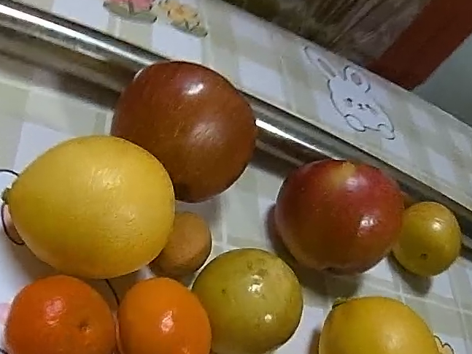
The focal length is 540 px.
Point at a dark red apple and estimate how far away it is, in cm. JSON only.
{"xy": [185, 140], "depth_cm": 20.9}
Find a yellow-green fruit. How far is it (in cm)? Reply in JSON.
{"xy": [249, 304], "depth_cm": 19.7}
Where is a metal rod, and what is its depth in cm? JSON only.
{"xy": [21, 23], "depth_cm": 23.0}
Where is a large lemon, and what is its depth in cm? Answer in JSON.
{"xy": [94, 207], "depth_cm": 17.6}
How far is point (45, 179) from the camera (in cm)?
17.7
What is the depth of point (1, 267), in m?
0.19
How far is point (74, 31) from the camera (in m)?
0.24
